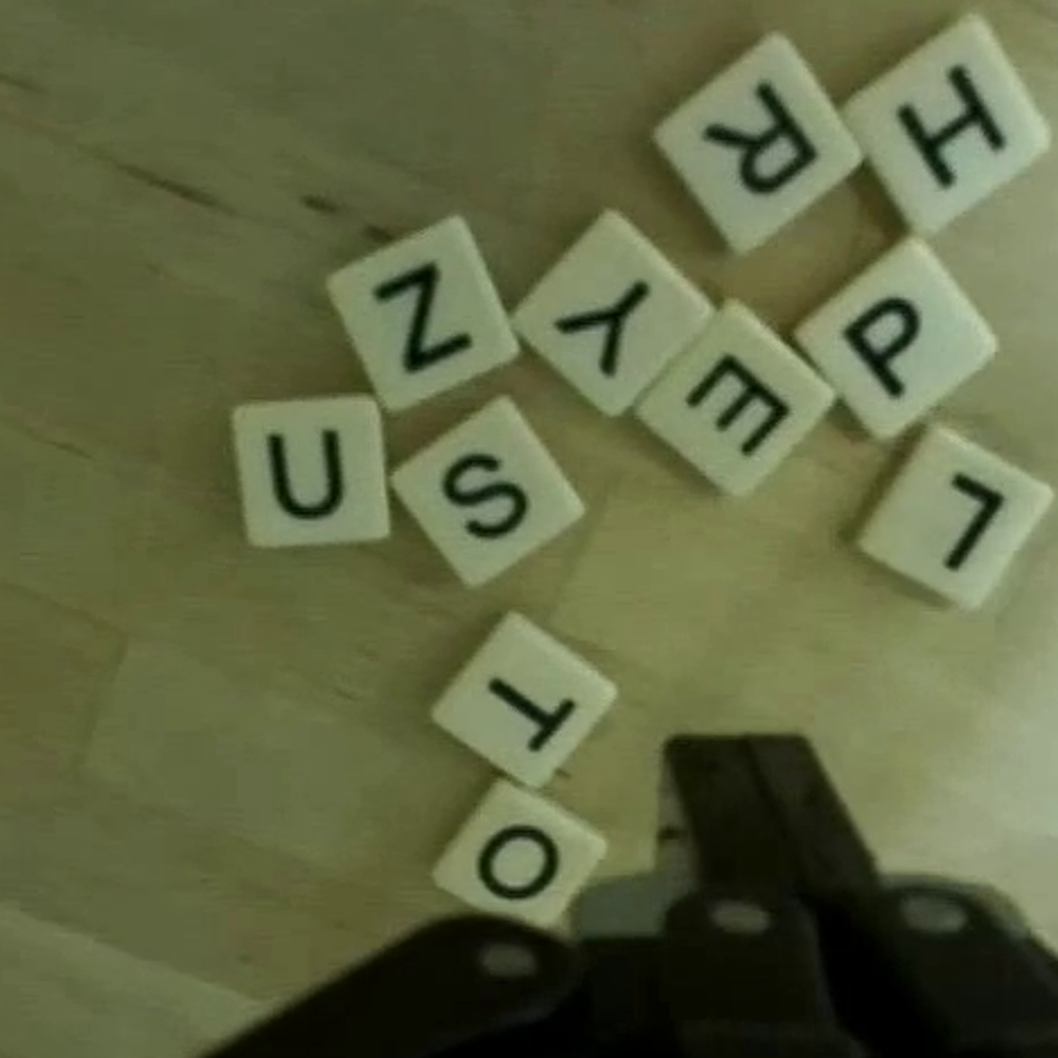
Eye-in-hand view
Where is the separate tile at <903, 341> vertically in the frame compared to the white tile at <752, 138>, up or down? Down.
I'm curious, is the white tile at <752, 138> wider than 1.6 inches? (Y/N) N.
